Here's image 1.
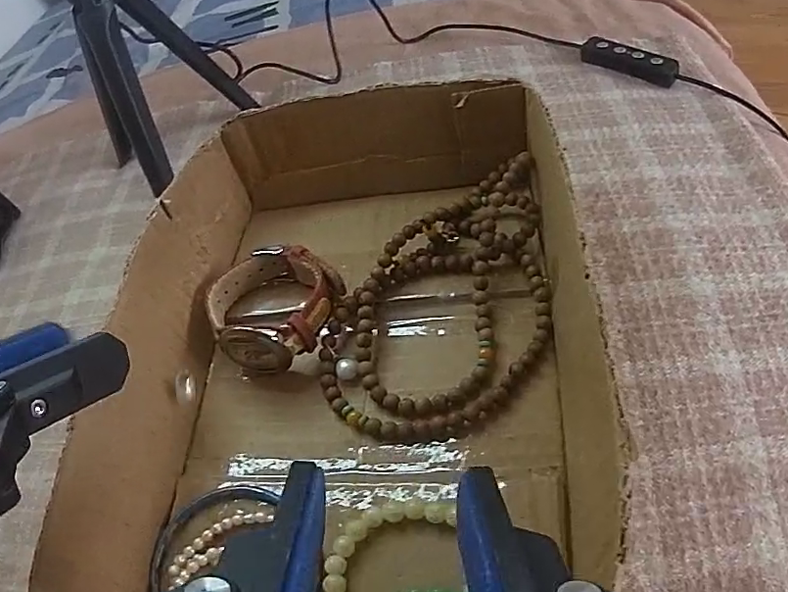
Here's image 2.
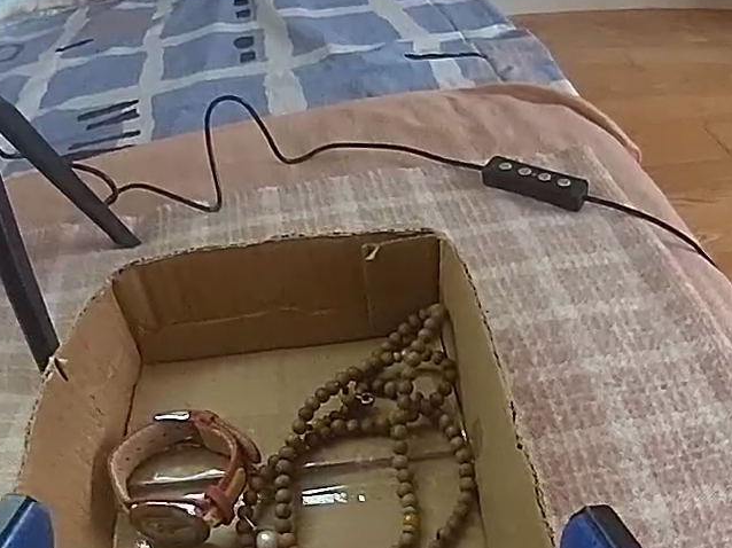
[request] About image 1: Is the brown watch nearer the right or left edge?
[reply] left
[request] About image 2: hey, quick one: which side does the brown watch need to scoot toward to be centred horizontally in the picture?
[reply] right
